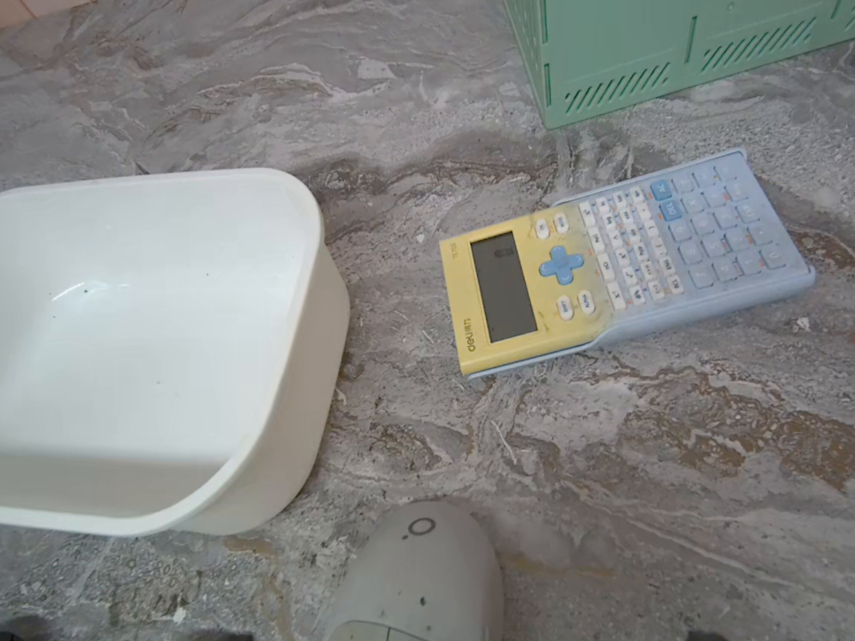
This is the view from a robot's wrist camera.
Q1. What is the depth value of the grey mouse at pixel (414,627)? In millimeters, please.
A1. 175

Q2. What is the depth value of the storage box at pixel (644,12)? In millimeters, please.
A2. 264

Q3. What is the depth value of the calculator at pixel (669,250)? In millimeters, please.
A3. 244

